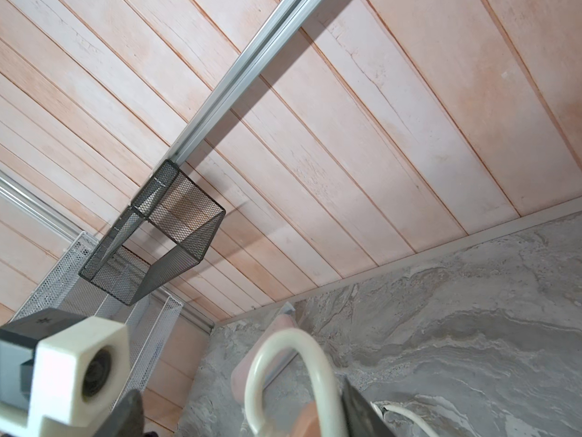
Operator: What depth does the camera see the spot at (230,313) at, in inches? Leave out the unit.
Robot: 33.8
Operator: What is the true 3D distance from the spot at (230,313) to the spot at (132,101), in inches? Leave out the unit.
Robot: 22.6
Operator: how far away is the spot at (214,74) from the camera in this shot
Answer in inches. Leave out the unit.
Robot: 17.3
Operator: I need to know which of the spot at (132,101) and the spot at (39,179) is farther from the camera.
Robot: spot at (39,179)
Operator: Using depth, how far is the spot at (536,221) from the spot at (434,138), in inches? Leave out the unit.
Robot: 6.0
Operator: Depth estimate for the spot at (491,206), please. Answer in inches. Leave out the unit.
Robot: 18.7
